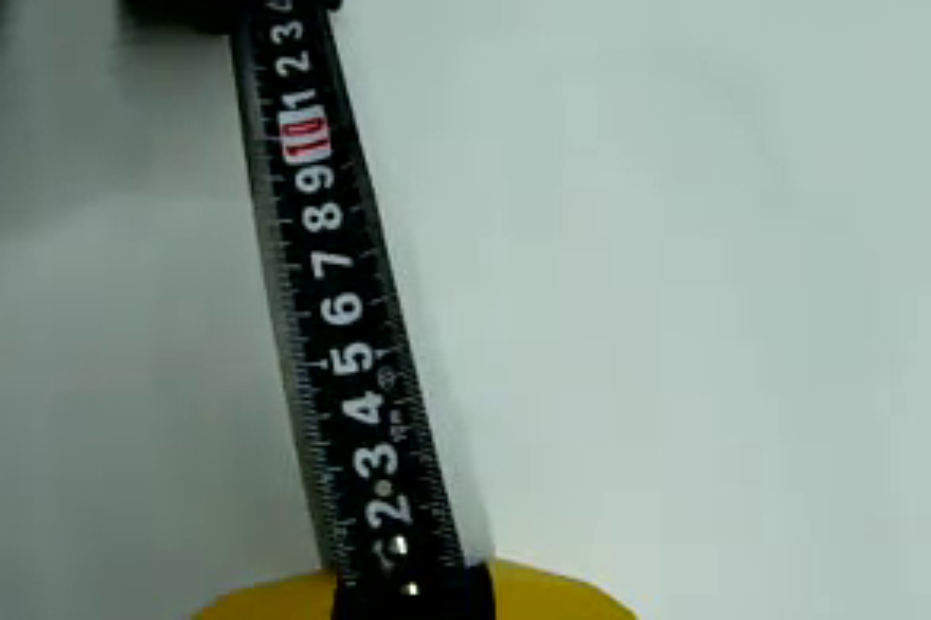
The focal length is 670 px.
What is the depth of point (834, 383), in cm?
13.2
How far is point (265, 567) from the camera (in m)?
0.121
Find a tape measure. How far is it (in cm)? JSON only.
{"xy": [389, 538], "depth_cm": 10.7}
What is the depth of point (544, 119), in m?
0.153
